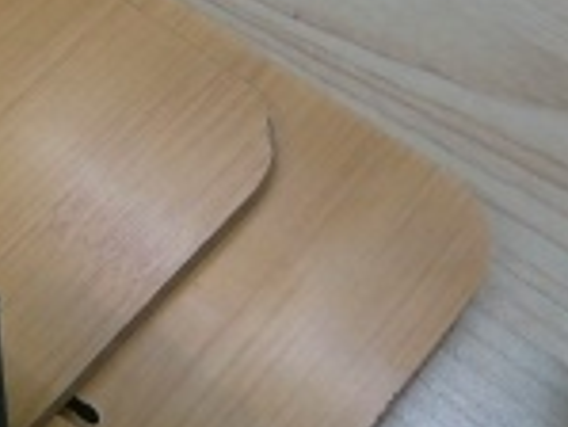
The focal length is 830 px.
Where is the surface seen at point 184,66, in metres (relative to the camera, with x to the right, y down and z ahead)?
(-0.015, -0.022, 0.128)

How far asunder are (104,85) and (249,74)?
0.022 m

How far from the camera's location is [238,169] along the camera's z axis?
12.0 cm

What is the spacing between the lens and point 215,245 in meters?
0.114

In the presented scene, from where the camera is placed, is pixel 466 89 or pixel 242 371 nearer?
pixel 242 371

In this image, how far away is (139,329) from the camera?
10.9 centimetres

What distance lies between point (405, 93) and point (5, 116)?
62 millimetres

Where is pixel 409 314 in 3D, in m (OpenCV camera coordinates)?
(0.016, 0.013, 0.109)

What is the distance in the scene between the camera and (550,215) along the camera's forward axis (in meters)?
0.124

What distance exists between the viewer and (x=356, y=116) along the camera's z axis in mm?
123

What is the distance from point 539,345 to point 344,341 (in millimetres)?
28

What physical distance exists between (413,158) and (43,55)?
0.059 metres

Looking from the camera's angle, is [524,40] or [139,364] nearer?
[139,364]

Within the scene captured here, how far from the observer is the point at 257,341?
0.108 metres

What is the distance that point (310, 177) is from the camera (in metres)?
0.119

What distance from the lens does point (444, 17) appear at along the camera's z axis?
0.141 metres

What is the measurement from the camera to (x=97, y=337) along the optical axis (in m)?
0.108

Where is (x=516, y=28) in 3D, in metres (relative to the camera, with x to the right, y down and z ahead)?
(0.038, -0.030, 0.139)

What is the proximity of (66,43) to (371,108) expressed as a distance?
0.160 feet
